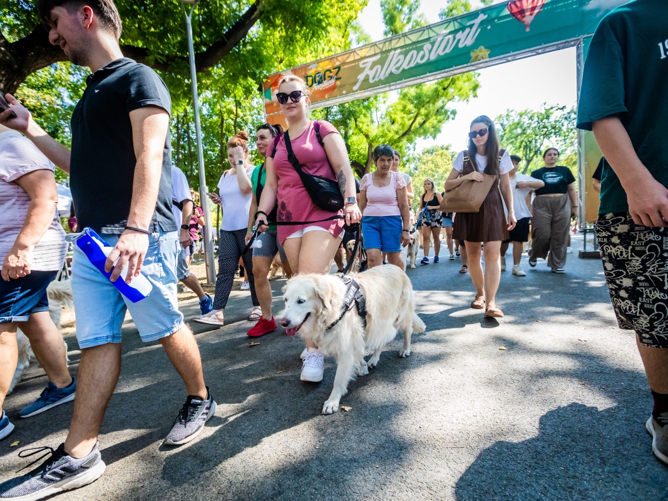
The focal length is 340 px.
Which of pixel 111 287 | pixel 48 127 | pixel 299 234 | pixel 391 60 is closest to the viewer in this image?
pixel 111 287

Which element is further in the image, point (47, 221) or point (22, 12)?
point (22, 12)

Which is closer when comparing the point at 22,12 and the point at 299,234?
the point at 299,234

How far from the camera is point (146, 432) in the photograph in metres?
2.01

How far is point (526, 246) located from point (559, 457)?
11.5 metres

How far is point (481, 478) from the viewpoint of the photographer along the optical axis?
151 centimetres

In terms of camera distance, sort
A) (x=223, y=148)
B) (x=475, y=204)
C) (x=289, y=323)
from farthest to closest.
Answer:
(x=223, y=148) → (x=475, y=204) → (x=289, y=323)

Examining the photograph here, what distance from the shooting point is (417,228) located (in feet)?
27.7

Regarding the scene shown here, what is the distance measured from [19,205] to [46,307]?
702 mm

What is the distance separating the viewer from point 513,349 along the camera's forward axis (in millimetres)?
2937

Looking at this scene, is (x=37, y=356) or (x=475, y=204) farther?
(x=475, y=204)

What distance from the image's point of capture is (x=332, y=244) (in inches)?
101

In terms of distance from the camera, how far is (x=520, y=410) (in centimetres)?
202

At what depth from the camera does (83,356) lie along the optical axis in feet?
5.13

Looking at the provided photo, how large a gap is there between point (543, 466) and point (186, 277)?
12.2ft

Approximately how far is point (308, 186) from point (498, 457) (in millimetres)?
1930

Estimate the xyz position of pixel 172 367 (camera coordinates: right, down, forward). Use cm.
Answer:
(-141, 102, 293)

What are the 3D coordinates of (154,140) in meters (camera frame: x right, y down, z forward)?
(-0.79, -0.48, 1.47)

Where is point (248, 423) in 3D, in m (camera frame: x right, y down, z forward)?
(-0.52, 1.05, 2.05)

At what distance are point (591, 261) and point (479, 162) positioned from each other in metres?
5.50

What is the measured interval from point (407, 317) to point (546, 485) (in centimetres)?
159

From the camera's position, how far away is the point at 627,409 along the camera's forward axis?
6.39 feet

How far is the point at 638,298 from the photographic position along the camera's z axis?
1.52m
